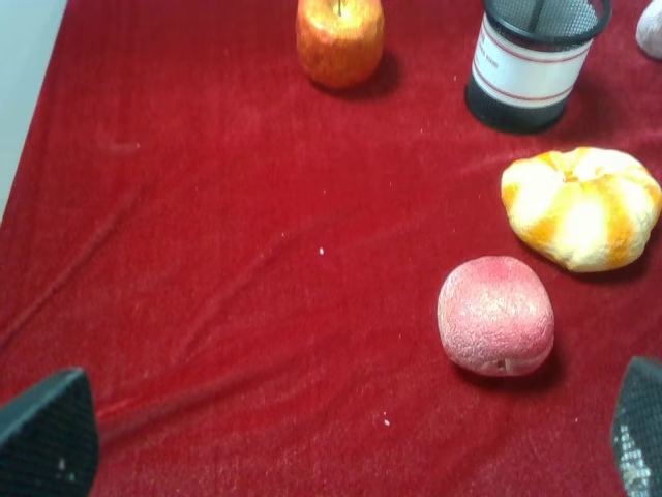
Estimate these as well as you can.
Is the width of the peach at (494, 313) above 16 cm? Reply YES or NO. NO.
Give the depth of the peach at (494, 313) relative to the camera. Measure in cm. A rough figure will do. 35
